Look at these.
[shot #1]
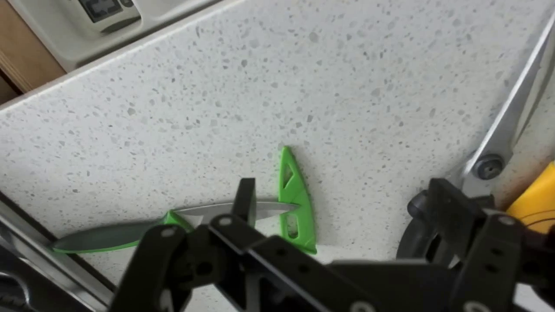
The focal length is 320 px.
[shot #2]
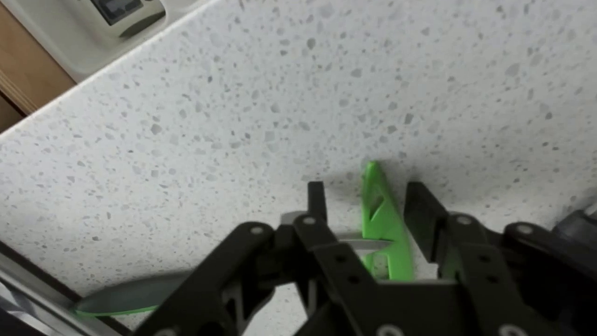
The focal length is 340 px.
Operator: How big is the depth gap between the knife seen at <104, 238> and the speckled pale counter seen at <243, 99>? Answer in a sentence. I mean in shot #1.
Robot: It's 2.4 inches deeper.
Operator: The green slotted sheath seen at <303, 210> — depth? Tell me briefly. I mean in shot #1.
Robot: About 9.5 inches from the camera.
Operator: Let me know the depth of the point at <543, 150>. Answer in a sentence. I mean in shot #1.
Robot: It's about 8.4 inches away.
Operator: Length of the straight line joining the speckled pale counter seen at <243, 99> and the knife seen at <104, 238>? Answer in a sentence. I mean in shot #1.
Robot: It comes to 6.5 inches.
